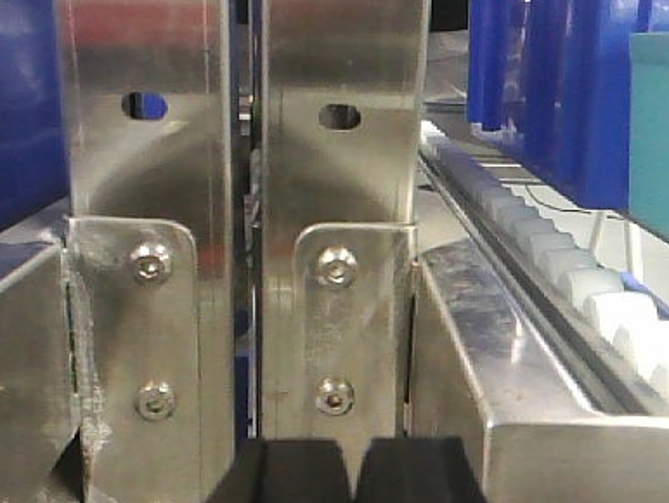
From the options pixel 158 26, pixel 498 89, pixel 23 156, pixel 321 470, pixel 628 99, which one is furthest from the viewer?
pixel 498 89

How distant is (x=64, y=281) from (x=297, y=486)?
7.52 inches

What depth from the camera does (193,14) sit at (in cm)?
21.4

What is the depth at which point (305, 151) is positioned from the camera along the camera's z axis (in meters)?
0.261

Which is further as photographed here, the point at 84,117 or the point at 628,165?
the point at 628,165

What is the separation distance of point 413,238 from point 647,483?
0.432 ft

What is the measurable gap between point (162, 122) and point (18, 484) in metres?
0.114

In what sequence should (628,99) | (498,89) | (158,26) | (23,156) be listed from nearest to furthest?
(158,26)
(23,156)
(628,99)
(498,89)

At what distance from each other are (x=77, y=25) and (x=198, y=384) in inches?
4.68

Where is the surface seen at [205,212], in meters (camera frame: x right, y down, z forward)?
(-0.035, -0.011, 0.234)

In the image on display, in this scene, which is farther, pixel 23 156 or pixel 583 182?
pixel 583 182

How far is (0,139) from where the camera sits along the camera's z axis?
0.312m

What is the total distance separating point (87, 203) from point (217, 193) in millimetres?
48

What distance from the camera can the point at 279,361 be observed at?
0.285m

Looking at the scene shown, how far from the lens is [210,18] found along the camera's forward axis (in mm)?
220

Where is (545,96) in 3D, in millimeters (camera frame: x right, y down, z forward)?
(143, -106, 582)

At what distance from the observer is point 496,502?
15.5 centimetres

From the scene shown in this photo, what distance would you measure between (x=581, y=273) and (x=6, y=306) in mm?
237

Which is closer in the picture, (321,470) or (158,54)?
(321,470)

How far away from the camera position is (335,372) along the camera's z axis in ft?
0.903

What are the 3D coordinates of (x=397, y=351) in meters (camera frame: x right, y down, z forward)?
(0.020, 0.032, 0.272)

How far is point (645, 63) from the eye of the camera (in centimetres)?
45.6

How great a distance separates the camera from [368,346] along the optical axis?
0.273 meters
